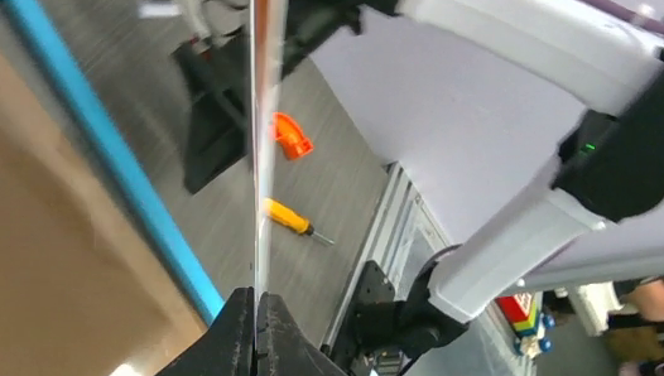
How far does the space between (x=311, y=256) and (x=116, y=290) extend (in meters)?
0.281

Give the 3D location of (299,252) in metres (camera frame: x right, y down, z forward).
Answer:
(-0.040, 0.079, 0.653)

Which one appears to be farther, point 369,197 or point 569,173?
point 369,197

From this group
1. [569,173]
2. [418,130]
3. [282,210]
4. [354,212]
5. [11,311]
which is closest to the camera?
[11,311]

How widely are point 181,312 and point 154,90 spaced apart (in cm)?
22.0

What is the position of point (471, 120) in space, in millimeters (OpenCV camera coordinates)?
(195, -94, 817)

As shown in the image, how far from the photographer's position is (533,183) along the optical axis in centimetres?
51.0

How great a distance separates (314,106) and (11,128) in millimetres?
434

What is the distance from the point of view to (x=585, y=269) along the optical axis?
87.4 cm

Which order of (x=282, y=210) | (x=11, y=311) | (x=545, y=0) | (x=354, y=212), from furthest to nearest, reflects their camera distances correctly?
(x=354, y=212)
(x=282, y=210)
(x=545, y=0)
(x=11, y=311)

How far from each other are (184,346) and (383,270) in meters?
0.366

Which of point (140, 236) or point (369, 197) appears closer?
point (140, 236)

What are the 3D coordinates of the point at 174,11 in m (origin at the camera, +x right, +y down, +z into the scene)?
(-0.131, -0.146, 0.450)

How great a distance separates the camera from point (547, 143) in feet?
2.637

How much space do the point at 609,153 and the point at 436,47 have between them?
37.0 cm

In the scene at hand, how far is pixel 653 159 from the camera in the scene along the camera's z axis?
1.378 ft

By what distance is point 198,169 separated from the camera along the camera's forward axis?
18.32 inches

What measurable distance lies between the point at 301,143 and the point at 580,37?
356mm

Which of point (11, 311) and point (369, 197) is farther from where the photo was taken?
point (369, 197)

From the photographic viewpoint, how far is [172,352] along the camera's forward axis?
0.463 m

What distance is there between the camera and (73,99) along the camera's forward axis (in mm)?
441

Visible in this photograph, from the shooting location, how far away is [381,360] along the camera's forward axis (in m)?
0.678

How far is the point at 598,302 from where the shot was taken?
5.183ft
